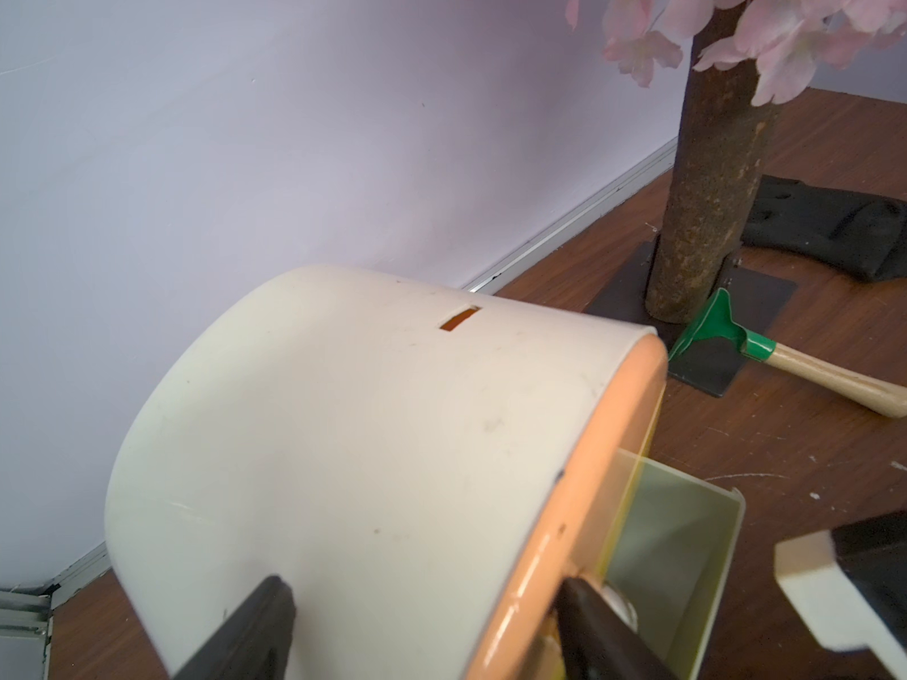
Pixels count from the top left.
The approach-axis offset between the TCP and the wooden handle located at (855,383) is 19 cm.
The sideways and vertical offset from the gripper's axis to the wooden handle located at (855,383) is 33 cm to the right and 5 cm down.
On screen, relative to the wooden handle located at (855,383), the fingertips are lower.
